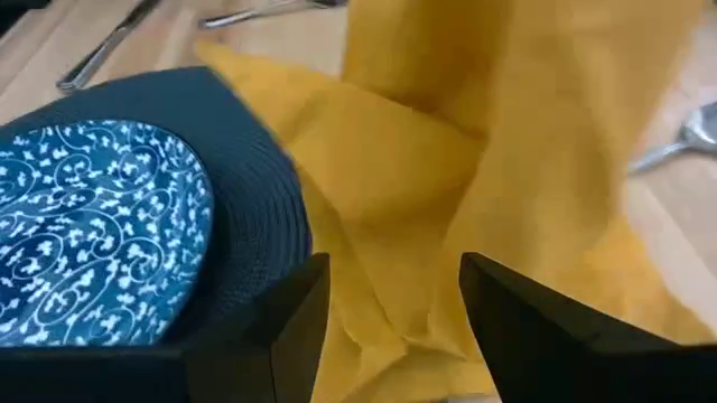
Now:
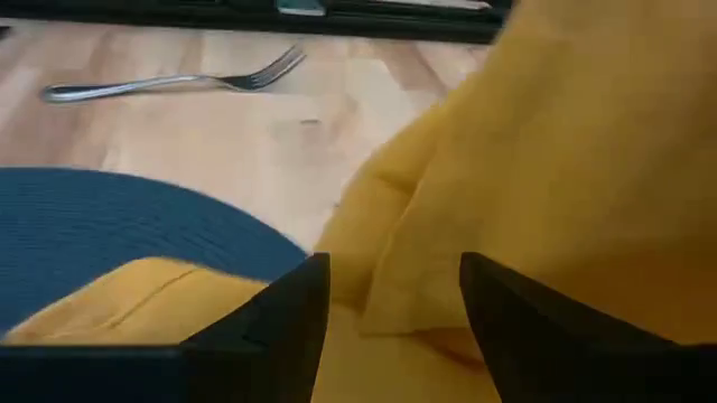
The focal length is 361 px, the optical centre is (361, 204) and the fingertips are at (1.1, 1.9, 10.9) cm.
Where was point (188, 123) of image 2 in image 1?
[290, 34]
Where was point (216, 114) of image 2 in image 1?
[309, 26]
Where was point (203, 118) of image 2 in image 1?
[300, 29]
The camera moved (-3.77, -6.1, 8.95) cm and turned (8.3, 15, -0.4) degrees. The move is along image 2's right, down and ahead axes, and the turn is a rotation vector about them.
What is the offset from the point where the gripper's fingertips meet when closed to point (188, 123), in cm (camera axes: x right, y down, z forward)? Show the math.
Match in image 1: (290, 34)
Lens distortion: small
Corrected for the turn = (290, 34) rotated by (-8.3, -15, 0.4) degrees = (192, 82)
Disparity in y = 82 - 123 = -41 px
Pixels from centre = 82 - 204 = -122 px
Depth = (focal length × move down - pixels from centre × move ahead) / disparity = (361 × (-6.1) - (-122) × 8.95) / (-41) = (-2202.1 - (-1091.9)) / (-41) = -1110.2 / (-41) = 27.1 cm
Right of the camera = (x - centre x) × depth / focal length = (188 - 361) × 27.1 / 361 = -13.0 cm
Down from the camera = (y - centre y) × depth / focal length = (123 - 204) × 27.1 / 361 = -6.1 cm
Offset = (right, down, depth) - fingertips = (-13.0, -6.1, 27.1) - (1.1, 1.9, 10.9) = (-14.1, -8.0, 16.2) cm
Is that point where the fingertips would close? no
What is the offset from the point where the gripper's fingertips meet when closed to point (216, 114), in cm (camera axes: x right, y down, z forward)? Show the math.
Match in image 1: (309, 26)
Lens distortion: small
Corrected for the turn = (309, 26) rotated by (-8.3, -15, 0.4) degrees = (214, 76)
Disparity in y = 76 - 114 = -38 px
Pixels from centre = 76 - 204 = -128 px
Depth = (focal length × move down - pixels from centre × move ahead) / disparity = (361 × (-6.1) - (-128) × 8.95) / (-38) = (-2202.1 - (-1145.6)) / (-38) = -1056.5 / (-38) = 27.8 cm
Right of the camera = (x - centre x) × depth / focal length = (216 - 361) × 27.8 / 361 = -11.2 cm
Down from the camera = (y - centre y) × depth / focal length = (114 - 204) × 27.8 / 361 = -6.9 cm
Offset = (right, down, depth) - fingertips = (-11.2, -6.9, 27.8) - (1.1, 1.9, 10.9) = (-12.3, -8.8, 16.9) cm
Is that point where the fingertips would close? no
